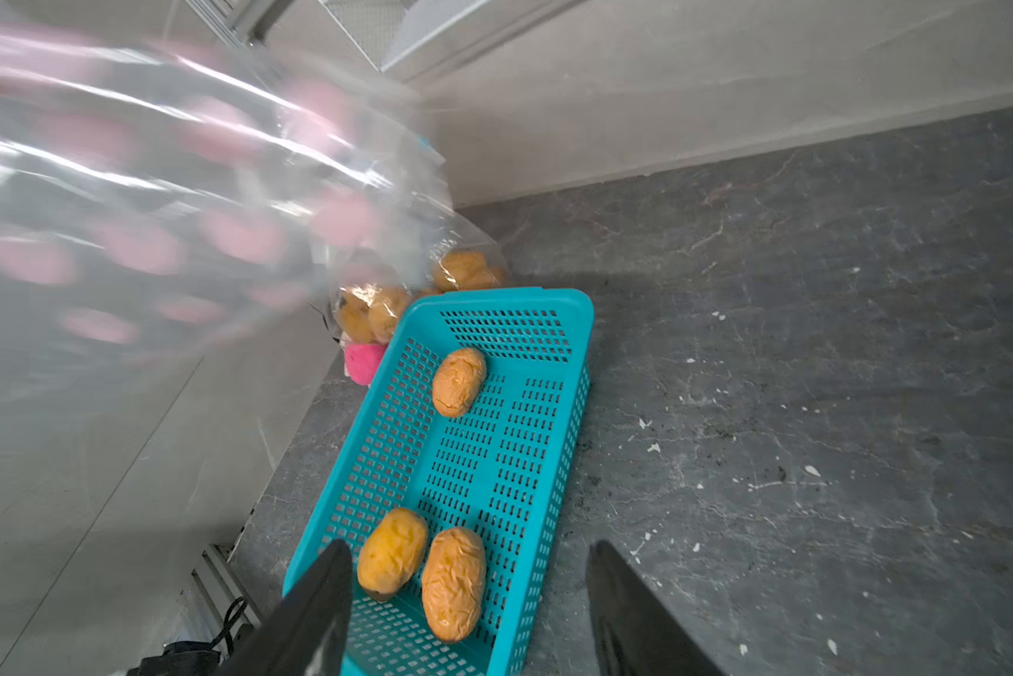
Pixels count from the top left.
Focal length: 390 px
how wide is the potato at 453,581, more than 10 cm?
No.
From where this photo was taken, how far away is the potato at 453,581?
35.8 cm.
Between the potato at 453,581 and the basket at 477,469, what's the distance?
12.0 cm.
